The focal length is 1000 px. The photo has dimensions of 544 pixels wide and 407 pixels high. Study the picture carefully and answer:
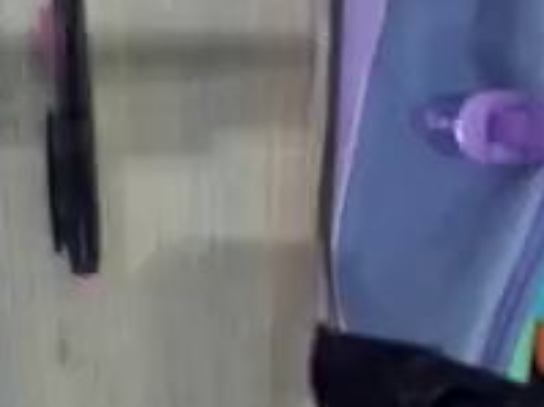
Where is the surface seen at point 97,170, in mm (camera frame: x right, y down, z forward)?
(-59, -11, 336)

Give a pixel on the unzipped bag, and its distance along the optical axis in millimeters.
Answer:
(477, 143), 284 millimeters

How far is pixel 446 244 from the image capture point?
0.294 meters

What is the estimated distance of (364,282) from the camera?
0.328 metres

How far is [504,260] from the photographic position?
0.274 m

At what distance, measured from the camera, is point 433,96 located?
1.001ft

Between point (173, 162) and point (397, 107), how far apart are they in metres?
0.076

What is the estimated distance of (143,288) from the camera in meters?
0.348

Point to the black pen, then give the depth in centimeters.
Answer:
(66,75), 32.4 centimeters

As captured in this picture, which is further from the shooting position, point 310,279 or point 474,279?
point 310,279

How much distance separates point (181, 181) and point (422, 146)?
3.26 inches

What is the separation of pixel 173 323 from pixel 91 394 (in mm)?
39

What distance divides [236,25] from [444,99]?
0.254 ft

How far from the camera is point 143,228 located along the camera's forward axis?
0.345 meters

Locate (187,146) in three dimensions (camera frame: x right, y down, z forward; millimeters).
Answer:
(-29, -19, 344)

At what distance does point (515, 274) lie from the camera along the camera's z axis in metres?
0.275

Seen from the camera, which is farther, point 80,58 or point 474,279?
point 80,58

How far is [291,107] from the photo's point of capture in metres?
0.351

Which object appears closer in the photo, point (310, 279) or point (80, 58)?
point (80, 58)
